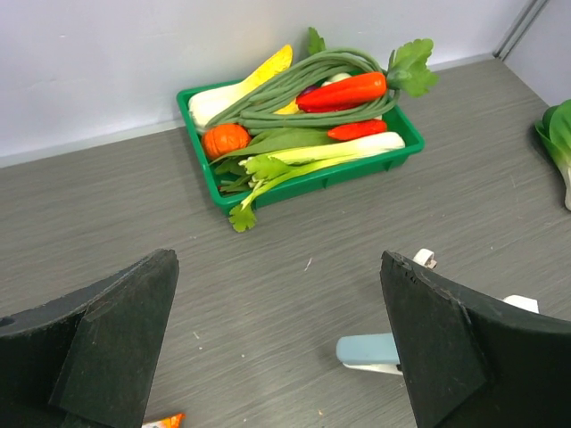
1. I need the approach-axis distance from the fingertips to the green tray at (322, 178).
30.9 centimeters.
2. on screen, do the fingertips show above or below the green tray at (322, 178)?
Below.
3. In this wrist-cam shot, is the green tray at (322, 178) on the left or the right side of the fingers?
Right.
